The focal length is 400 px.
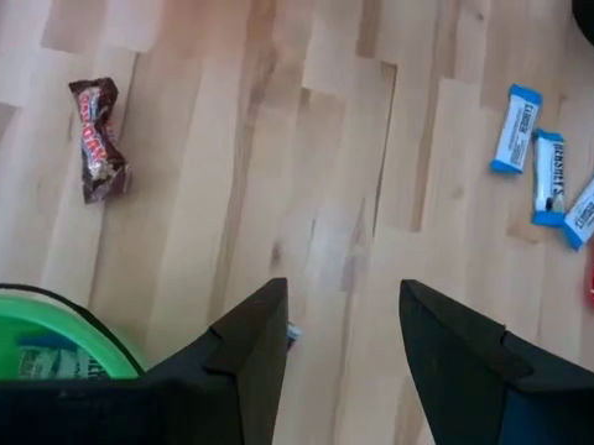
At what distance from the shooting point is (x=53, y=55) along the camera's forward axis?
33.6cm

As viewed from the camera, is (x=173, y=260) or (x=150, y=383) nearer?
(x=150, y=383)

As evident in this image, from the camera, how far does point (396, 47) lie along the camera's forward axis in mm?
381

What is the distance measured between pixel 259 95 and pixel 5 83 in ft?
0.670

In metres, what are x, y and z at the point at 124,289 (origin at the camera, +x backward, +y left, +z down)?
(-0.326, 0.139, 0.054)

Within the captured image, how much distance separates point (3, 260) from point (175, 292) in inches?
5.22

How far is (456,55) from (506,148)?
0.105m

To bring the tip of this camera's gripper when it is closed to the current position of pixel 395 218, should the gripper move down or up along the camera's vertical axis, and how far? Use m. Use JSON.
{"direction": "up", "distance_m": 0.024}

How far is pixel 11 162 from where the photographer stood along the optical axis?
0.324 m

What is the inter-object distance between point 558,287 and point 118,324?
40.1 centimetres

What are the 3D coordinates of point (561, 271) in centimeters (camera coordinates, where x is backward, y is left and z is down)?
(-38.0, -25.8, 4.8)

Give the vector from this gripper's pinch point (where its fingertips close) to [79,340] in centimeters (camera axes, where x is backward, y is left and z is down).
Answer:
(-8.5, 11.8, 3.7)

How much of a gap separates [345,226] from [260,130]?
11.4 centimetres

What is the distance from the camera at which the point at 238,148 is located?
1.148 ft

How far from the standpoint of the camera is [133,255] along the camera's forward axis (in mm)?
329

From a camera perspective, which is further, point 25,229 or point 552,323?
point 552,323

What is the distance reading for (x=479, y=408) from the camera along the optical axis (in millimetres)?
65

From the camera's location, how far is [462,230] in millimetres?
371

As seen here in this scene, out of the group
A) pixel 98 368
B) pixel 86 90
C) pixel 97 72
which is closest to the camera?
pixel 98 368

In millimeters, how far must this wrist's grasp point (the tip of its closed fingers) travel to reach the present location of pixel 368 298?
252

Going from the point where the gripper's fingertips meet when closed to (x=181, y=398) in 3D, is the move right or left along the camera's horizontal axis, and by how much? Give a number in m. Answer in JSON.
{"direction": "left", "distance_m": 0.024}

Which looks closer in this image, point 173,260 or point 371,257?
point 173,260

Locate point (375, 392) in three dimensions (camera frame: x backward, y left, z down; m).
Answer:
(-0.344, -0.069, 0.148)

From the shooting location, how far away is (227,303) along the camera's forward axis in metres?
0.335

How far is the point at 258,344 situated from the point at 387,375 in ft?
1.028

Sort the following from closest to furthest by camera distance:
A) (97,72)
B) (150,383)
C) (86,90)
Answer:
(150,383) → (86,90) → (97,72)

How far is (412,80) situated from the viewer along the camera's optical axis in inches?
14.94
